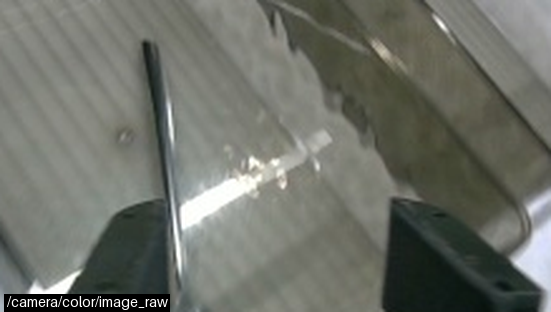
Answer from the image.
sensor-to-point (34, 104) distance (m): 0.235
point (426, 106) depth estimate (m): 0.323
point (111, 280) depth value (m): 0.073
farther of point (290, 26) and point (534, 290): point (290, 26)
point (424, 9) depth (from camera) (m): 0.367
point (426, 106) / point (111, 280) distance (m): 0.276
